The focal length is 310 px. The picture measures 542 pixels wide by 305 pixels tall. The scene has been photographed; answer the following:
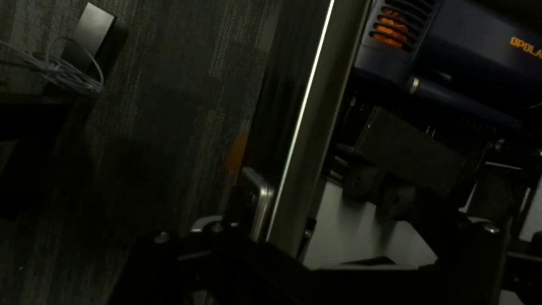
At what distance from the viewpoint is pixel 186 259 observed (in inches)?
4.29

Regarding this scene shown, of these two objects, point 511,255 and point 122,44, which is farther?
point 122,44

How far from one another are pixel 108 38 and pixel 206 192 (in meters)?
0.508

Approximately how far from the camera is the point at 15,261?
86.8 centimetres

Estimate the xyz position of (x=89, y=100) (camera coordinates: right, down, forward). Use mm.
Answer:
(-494, -146, 839)

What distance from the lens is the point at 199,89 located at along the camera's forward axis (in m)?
0.908

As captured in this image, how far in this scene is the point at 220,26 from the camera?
35.15 inches

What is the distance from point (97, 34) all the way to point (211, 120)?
1.171ft

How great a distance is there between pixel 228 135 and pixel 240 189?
81.8cm

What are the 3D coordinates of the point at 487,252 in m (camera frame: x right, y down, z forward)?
(0.065, 0.030, 0.094)

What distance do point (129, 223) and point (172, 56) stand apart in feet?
1.662

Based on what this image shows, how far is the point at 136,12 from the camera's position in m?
0.834

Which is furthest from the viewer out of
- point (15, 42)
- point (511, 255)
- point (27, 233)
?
point (27, 233)

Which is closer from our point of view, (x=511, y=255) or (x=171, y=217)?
(x=511, y=255)

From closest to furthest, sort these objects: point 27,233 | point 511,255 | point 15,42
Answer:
point 511,255
point 15,42
point 27,233

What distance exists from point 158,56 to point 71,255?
629mm

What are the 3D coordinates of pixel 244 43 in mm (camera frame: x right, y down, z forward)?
(-81, -329, 917)

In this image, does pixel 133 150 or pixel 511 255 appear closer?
pixel 511 255

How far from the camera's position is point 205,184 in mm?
970

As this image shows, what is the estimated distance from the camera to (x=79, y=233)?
901 mm

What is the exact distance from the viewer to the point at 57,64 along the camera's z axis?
471 millimetres

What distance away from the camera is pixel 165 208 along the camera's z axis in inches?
37.58

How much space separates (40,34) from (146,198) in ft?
1.656
